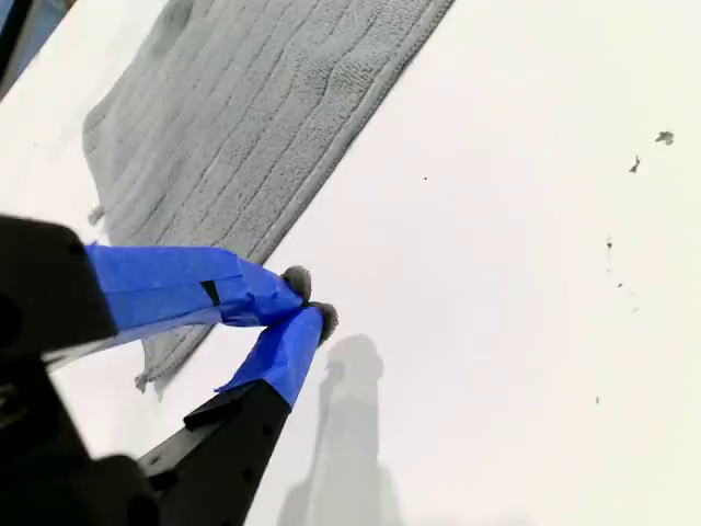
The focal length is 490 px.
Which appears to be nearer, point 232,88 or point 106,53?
point 232,88

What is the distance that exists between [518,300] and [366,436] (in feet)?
0.190

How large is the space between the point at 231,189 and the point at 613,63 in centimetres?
16.5

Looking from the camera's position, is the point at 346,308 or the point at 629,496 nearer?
the point at 629,496

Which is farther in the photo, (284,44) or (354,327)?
(284,44)

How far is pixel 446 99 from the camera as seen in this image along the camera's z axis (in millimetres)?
165

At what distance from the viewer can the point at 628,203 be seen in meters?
0.116

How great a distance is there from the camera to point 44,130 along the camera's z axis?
20.19 inches

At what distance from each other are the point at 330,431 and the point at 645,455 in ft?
0.279

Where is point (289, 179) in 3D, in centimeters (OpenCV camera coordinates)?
(-2.7, -3.5, 20.7)

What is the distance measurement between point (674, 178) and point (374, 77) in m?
0.116

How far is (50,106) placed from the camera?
1.716 feet

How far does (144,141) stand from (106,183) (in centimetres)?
4.5

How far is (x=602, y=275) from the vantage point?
4.50 inches

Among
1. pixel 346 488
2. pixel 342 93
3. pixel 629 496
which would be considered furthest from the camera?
pixel 342 93

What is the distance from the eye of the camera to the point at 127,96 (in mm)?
370

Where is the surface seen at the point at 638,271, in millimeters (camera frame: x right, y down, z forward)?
(63, 2, 110)

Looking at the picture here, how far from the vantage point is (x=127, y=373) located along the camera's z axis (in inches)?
9.41

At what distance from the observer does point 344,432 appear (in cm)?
14.7

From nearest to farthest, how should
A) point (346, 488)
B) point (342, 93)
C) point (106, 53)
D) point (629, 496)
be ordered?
point (629, 496) → point (346, 488) → point (342, 93) → point (106, 53)

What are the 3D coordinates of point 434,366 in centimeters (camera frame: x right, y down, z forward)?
(2.2, 2.8, 13.5)

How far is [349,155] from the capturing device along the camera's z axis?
18.7 cm

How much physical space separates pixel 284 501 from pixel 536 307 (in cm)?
9.7
